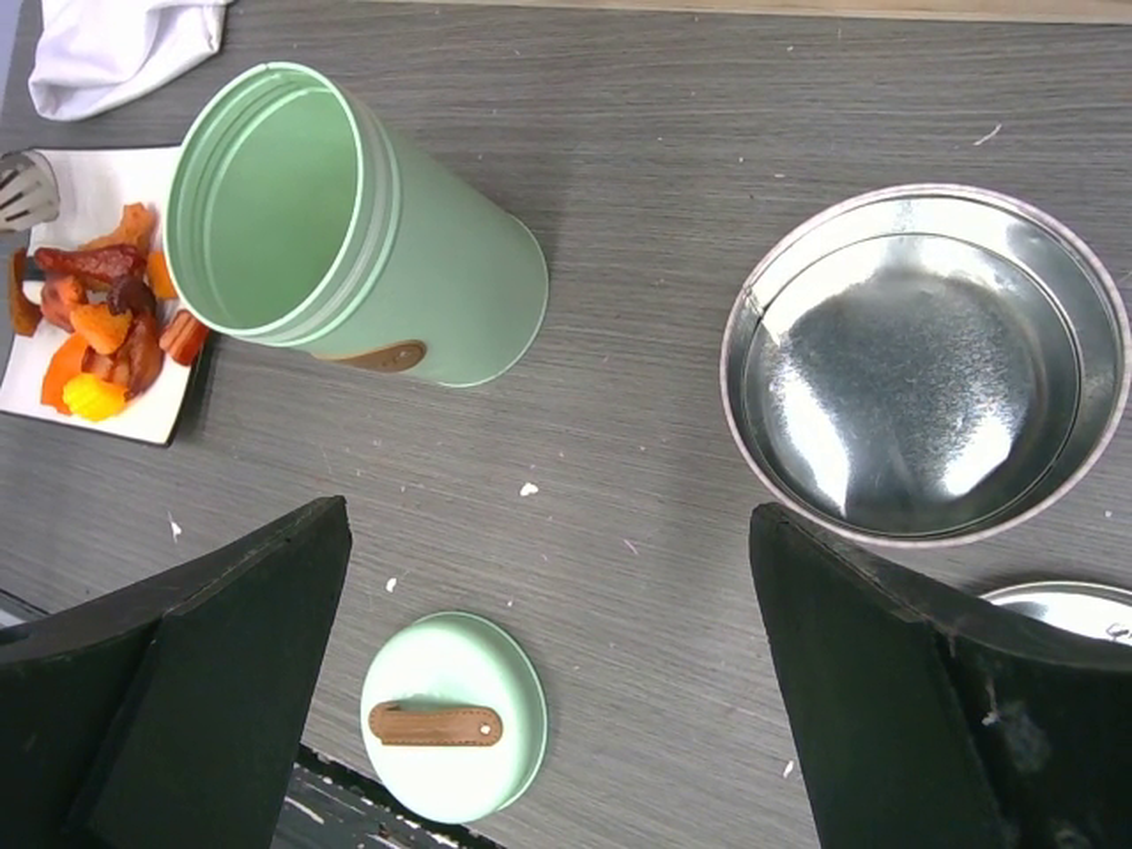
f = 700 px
Operator: How wide does the lid at (450, 662) measure?
A. 16.3 inches
B. 4.1 inches
C. 32.6 inches
D. 8.2 inches
Robot: B. 4.1 inches
Operator: Could you figure out which of the white plate and the lid at (450, 662) is farther away?
A. the lid
B. the white plate
Robot: B. the white plate
Operator: Distance of the white plate at (99, 181) relative to the food at (96, 398)?
A. 22.8 inches
B. 12.7 inches
C. 7.0 inches
Robot: C. 7.0 inches
Operator: Camera-to-food at (96, 398) range?
A. 18.7 inches
B. 32.6 inches
C. 10.8 inches
D. 6.2 inches
Robot: A. 18.7 inches
